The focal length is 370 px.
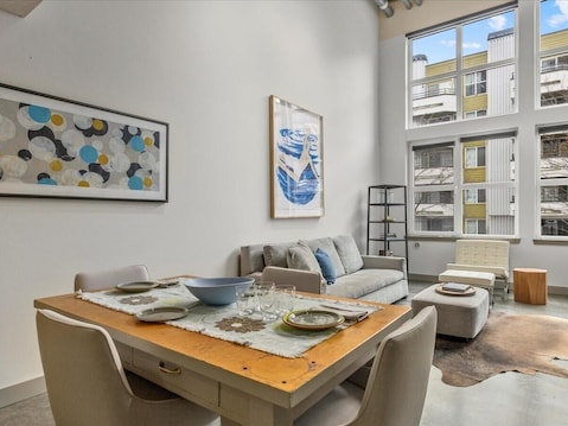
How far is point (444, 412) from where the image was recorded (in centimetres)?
207

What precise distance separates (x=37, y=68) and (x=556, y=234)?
20.1ft

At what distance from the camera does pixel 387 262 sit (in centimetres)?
474

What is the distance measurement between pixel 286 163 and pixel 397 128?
2.88 m

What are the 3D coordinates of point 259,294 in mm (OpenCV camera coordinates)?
(-100, 333, 1504)

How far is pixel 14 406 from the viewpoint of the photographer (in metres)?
2.23

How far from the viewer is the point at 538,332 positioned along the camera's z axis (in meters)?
3.32

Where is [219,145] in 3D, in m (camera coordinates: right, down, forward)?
(-0.61, -0.65, 3.54)

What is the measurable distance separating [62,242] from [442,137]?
5.49 metres

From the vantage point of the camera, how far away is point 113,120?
8.88 feet

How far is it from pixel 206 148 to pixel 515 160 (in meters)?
4.55

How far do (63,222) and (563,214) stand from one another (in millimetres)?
5924

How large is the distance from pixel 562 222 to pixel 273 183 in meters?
4.14

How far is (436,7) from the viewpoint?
590cm

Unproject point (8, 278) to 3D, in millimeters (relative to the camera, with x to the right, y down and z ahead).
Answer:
(-1633, 388, 2255)

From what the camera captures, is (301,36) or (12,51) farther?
(301,36)

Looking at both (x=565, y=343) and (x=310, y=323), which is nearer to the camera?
(x=310, y=323)

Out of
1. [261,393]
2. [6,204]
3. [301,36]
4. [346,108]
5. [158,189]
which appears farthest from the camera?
[346,108]

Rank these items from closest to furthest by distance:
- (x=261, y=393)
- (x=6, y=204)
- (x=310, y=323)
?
(x=261, y=393) → (x=310, y=323) → (x=6, y=204)

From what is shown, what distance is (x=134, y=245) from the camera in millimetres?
2844

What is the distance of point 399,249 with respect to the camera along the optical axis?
6240 millimetres

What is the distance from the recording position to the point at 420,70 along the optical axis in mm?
6221

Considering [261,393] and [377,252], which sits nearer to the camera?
[261,393]
